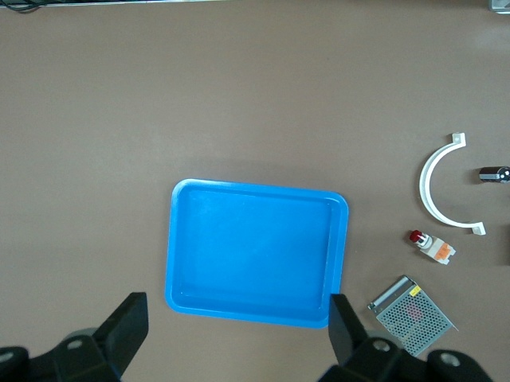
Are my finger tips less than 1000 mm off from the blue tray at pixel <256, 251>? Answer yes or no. Yes.
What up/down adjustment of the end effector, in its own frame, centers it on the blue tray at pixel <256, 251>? Down by 89 mm.
